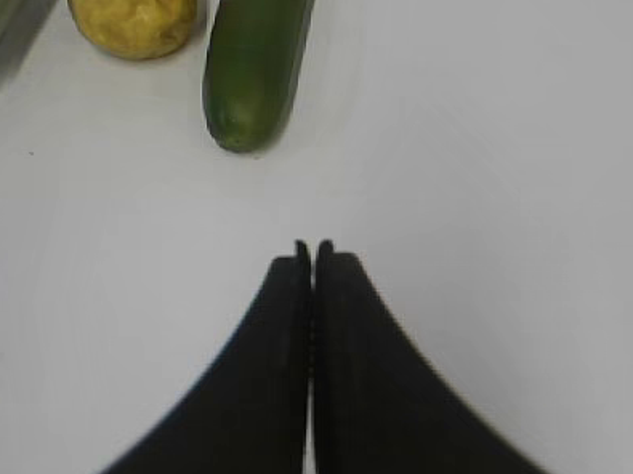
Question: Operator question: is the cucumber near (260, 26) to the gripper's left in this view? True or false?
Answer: true

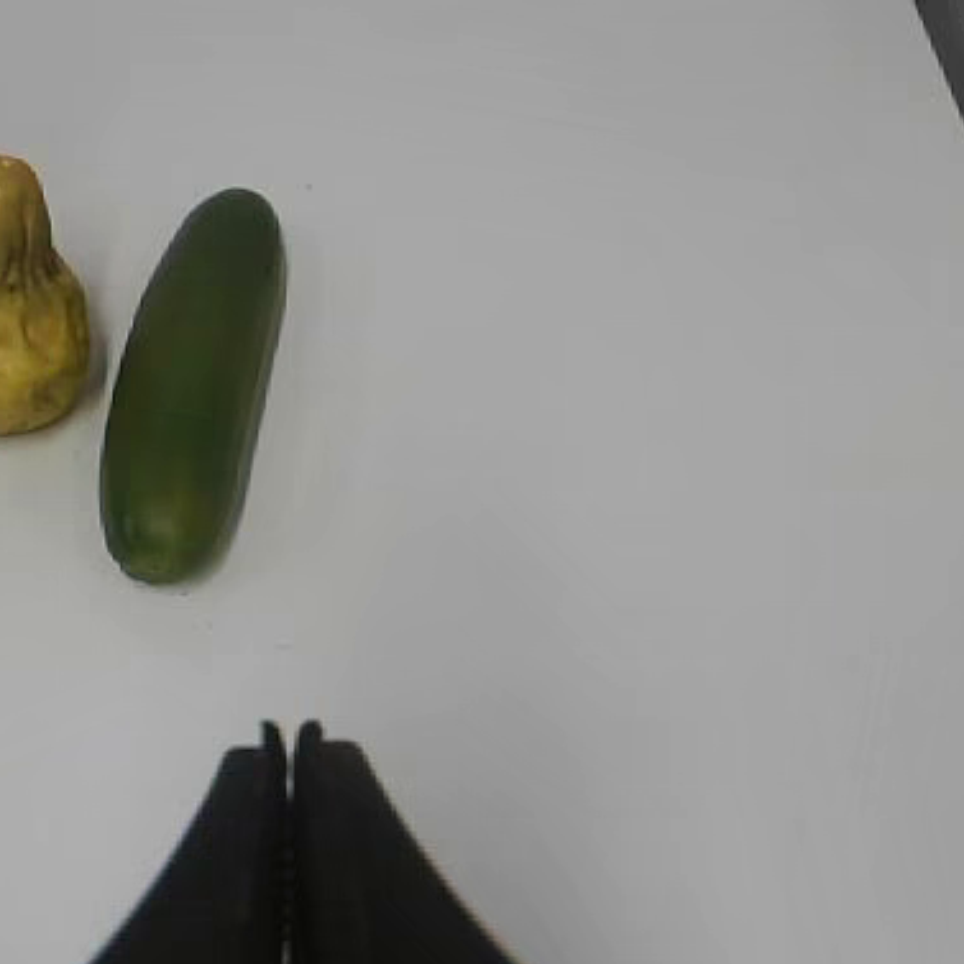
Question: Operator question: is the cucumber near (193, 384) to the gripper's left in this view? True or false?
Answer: true

